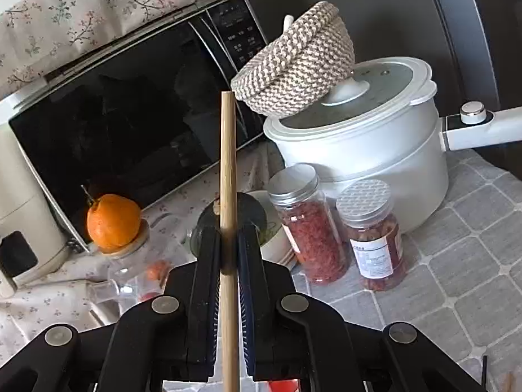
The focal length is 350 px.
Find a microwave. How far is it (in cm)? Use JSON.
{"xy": [126, 121], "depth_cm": 52.5}
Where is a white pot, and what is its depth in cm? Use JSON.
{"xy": [386, 131], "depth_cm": 33.7}
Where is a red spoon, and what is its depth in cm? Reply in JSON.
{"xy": [283, 388], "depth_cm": 17.9}
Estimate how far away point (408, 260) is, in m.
0.358
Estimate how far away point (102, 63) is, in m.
0.494
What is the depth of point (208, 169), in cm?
59.5
